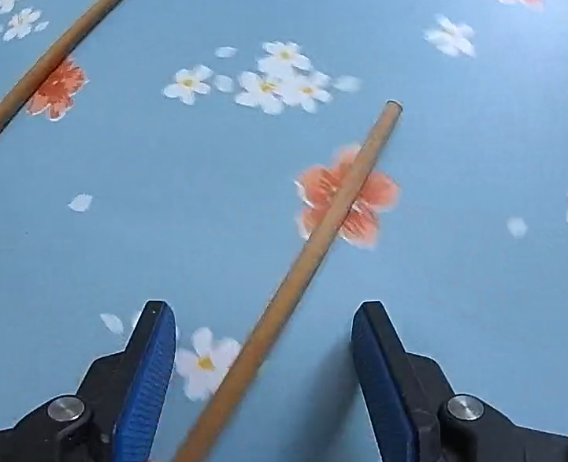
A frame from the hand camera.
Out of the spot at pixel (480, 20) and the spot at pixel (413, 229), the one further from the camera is the spot at pixel (480, 20).
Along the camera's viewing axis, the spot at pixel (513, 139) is 14.7 cm out.
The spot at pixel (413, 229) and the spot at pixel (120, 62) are 12.0 cm apart.
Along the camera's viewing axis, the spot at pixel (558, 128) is 14.7 cm out.
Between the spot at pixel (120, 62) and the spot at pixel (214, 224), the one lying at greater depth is the spot at pixel (120, 62).
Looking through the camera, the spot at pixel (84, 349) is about 13.5 cm away.
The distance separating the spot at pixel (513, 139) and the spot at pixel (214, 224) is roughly 10.1 cm.
